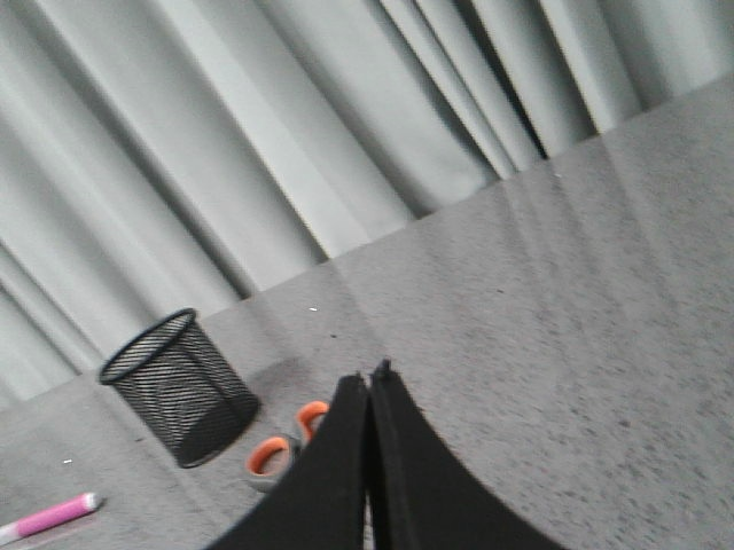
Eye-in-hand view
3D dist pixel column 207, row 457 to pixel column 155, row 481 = 5.5cm
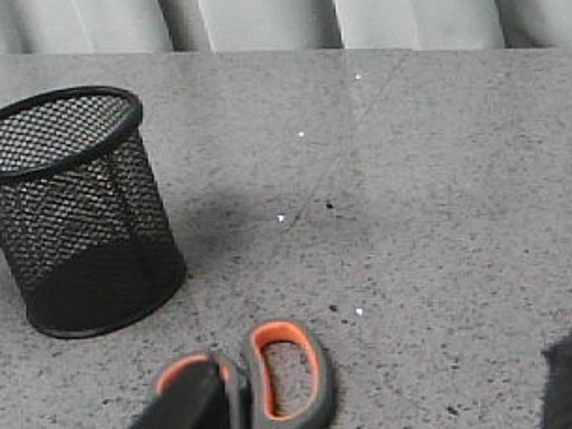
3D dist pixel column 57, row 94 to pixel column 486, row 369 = 26.2cm
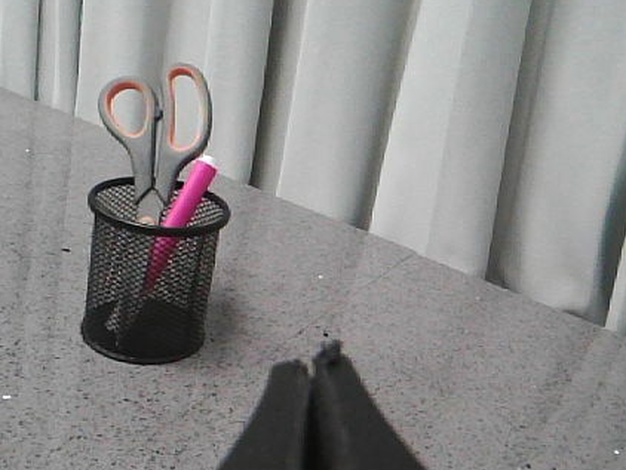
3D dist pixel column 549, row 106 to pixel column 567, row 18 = 7.7cm
